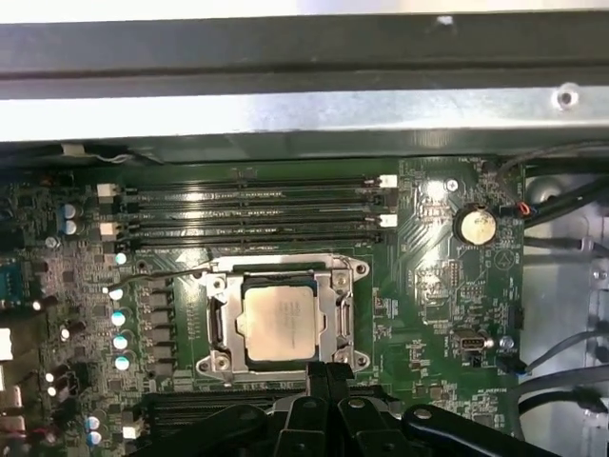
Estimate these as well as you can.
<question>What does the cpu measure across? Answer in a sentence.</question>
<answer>A gripper closing on the cpu needs an opening of about 0.046 meters.</answer>
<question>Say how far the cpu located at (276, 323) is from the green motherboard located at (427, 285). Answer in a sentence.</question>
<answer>The green motherboard lies at a distance from the cpu of about 0.092 meters.</answer>
